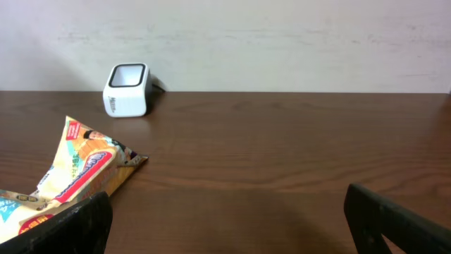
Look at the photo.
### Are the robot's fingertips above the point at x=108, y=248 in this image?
yes

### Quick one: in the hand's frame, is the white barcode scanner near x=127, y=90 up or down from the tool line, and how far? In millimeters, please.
56mm down

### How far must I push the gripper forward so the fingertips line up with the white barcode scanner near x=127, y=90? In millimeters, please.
about 380mm

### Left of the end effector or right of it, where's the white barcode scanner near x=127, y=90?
left

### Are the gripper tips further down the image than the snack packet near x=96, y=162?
yes

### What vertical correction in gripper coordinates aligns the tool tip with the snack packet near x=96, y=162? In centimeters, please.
9.0cm down

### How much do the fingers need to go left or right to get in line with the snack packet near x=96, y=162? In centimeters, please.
16.2cm to the left

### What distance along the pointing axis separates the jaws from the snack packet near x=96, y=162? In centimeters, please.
about 17.0cm

